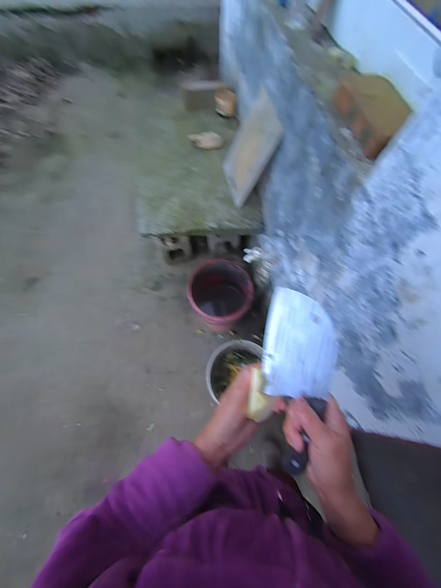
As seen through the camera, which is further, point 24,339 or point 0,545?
point 24,339

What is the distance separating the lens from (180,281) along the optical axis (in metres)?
1.566

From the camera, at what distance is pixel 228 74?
1549mm

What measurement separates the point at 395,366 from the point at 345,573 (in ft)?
1.157

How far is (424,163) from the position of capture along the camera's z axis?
1.203ft

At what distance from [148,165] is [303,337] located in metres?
1.245

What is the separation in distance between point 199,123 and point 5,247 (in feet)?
4.959

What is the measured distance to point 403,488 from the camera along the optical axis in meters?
1.021

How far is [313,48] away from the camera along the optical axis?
723 millimetres

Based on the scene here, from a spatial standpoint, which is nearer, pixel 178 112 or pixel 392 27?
pixel 392 27

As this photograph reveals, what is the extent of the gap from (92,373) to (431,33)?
1699 mm

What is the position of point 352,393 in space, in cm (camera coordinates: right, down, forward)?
(35.2, 26.4, 61.7)

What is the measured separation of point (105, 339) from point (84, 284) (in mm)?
378

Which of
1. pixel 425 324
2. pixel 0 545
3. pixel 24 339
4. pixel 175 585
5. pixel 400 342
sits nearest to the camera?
pixel 175 585

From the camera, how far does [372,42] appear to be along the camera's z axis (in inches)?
23.25

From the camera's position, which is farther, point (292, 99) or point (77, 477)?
point (77, 477)

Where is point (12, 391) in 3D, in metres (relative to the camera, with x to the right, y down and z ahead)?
(-1.157, 0.541, 1.285)

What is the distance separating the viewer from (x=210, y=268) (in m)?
1.233

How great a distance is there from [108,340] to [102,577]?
1266 millimetres

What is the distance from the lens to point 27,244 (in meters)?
1.583

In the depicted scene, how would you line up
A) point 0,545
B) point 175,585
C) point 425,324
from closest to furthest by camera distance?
1. point 175,585
2. point 425,324
3. point 0,545

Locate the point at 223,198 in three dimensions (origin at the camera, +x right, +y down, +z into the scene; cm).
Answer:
(1.4, -51.2, 123.8)

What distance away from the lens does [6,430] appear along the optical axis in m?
1.193
